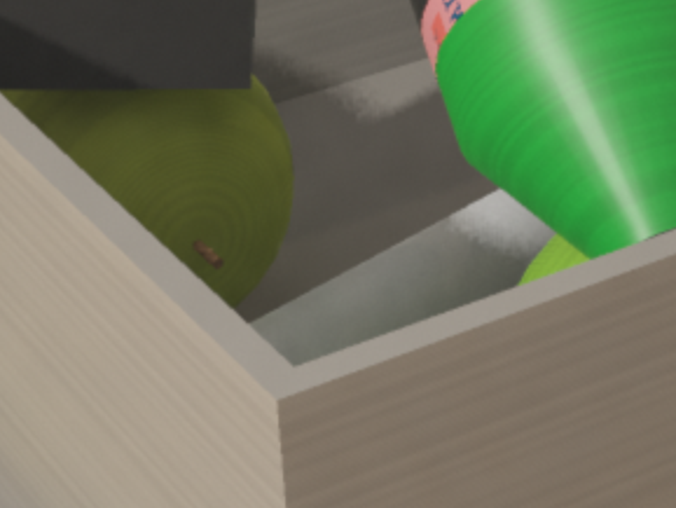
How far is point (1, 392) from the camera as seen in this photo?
0.478 metres

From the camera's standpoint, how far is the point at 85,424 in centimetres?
43.7

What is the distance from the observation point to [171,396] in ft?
1.287

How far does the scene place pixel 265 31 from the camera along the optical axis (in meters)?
0.684

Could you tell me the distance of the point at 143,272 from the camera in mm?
387

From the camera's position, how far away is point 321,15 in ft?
2.267
